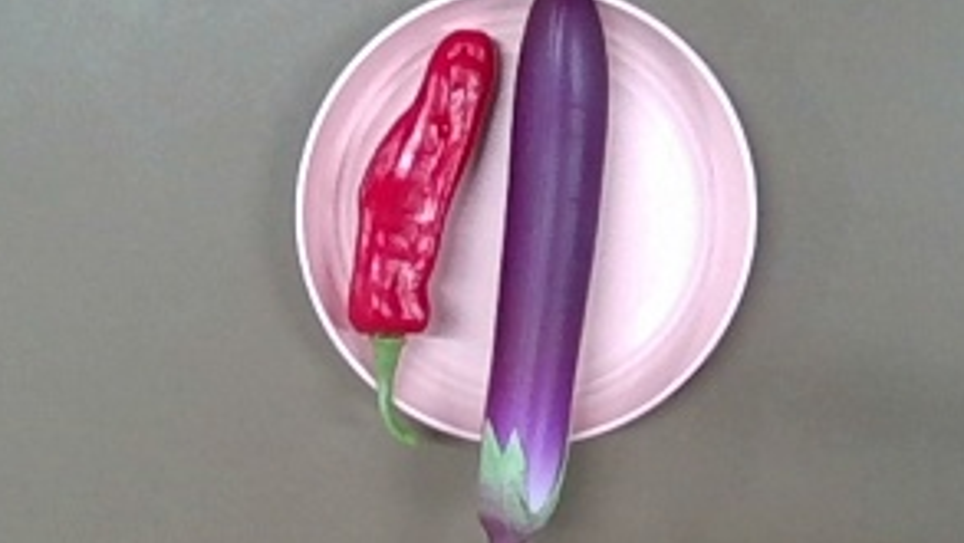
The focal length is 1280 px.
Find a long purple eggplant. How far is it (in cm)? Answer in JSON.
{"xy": [564, 74], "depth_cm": 51.0}
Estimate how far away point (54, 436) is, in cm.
60.4
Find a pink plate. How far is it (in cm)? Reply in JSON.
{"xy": [682, 189], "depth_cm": 55.6}
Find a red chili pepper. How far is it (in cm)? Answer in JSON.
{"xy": [409, 179], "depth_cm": 53.9}
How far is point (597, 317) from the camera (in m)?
0.57
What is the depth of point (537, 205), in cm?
52.4
